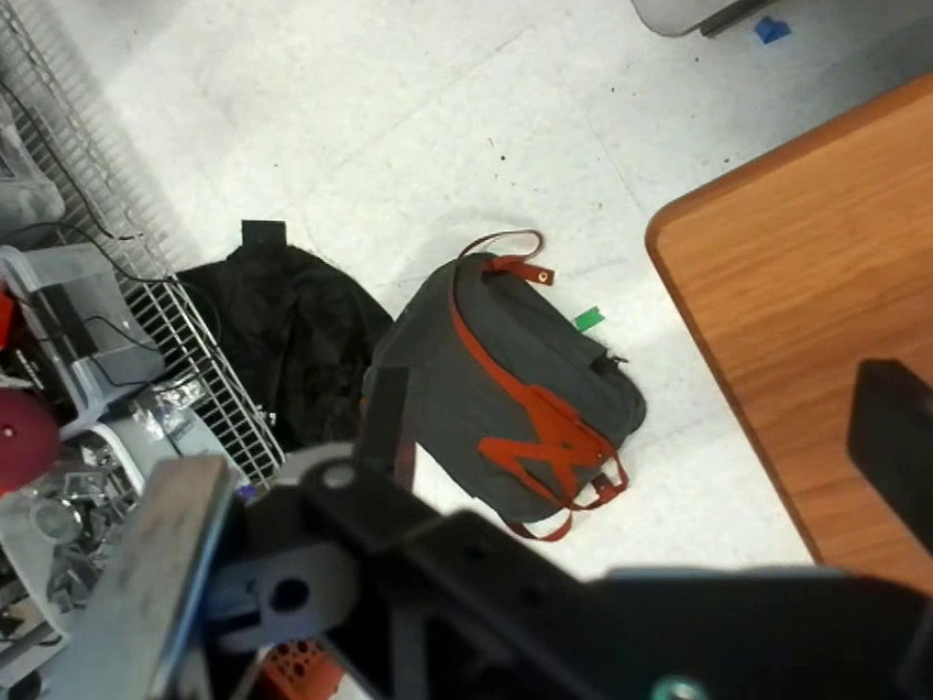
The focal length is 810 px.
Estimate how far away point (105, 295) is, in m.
1.247
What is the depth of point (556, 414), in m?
1.165
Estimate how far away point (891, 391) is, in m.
0.147
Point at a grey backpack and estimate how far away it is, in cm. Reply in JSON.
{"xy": [492, 383], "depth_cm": 114.8}
